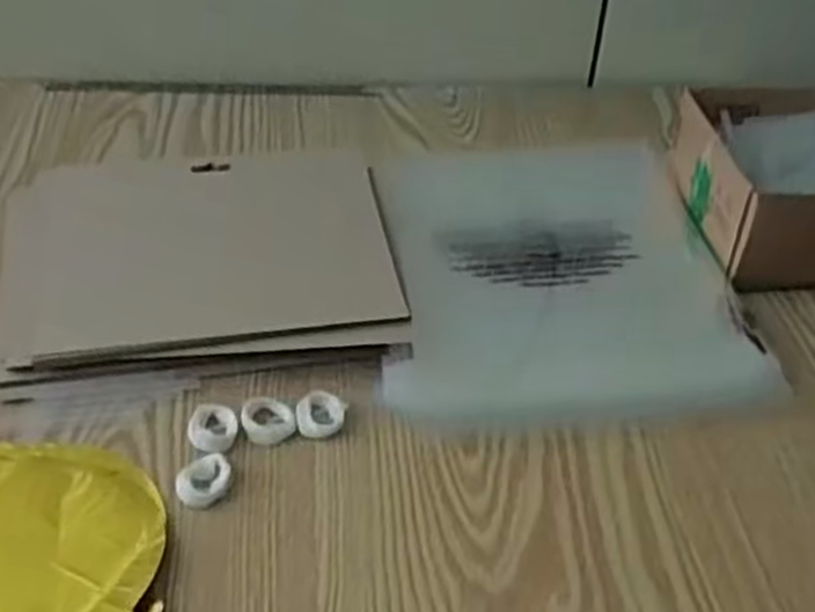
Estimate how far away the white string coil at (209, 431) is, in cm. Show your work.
Edge pixels: (186, 428), (239, 428)
Physical size ~ 2.6 cm
Size in the image = 239 - 186 = 53 px
Focal length ~ 930 px
Depth = focal length * physical size / size in the image = 930 * 2.6 / 53 = 45.6 cm
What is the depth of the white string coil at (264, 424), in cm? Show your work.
Edge pixels: (240, 421), (295, 421)
Physical size ~ 2.8 cm
Size in the image = 295 - 240 = 55 px
Depth = focal length * physical size / size in the image = 930 * 2.8 / 55 = 47.3 cm
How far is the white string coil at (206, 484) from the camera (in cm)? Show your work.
Edge pixels: (174, 481), (231, 481)
Physical size ~ 2.7 cm
Size in the image = 231 - 174 = 57 px
Depth = focal length * physical size / size in the image = 930 * 2.7 / 57 = 44.1 cm
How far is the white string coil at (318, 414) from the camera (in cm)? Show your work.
Edge pixels: (295, 408), (347, 408)
Physical size ~ 2.6 cm
Size in the image = 347 - 295 = 52 px
Depth = focal length * physical size / size in the image = 930 * 2.6 / 52 = 46.5 cm
